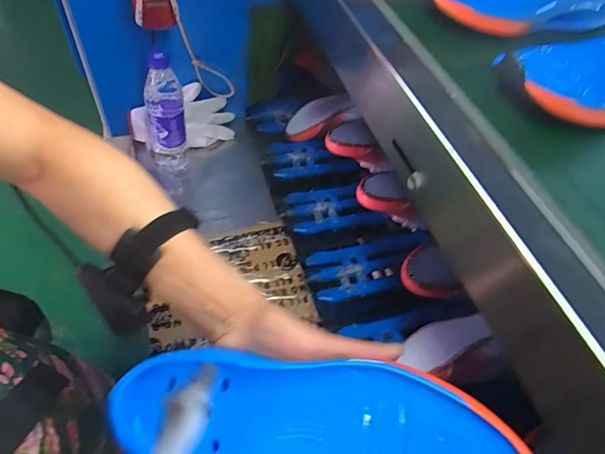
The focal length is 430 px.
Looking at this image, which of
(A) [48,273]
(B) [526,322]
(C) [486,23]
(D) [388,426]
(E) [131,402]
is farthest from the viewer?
(A) [48,273]

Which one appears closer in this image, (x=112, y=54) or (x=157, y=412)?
(x=157, y=412)

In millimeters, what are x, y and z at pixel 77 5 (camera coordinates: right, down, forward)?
(-391, -385, 703)

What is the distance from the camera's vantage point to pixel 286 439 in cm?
27.3

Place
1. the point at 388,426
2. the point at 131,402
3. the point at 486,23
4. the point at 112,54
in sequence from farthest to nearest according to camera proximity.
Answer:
1. the point at 112,54
2. the point at 486,23
3. the point at 131,402
4. the point at 388,426

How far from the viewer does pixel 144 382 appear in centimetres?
29.3

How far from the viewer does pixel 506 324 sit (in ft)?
2.02

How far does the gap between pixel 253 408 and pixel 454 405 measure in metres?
0.12

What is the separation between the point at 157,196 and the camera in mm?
355

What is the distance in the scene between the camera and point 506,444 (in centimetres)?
23.6

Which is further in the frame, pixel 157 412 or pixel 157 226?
pixel 157 226

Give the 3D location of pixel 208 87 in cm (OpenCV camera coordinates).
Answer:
(-18.1, -26.8, 80.2)

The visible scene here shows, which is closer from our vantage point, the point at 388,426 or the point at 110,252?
the point at 388,426

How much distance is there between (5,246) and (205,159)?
94.3cm

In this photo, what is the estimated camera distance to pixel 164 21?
61.7 cm

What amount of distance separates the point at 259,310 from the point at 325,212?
0.50 metres

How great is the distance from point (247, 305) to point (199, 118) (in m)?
0.58

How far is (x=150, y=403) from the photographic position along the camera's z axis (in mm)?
293

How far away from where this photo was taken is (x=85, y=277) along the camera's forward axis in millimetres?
361

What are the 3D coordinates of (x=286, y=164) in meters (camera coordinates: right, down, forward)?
(-0.034, -0.127, 0.859)

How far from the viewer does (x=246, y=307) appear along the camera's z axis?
324mm

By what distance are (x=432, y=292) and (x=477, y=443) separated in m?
0.40

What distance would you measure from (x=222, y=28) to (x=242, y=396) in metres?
0.69
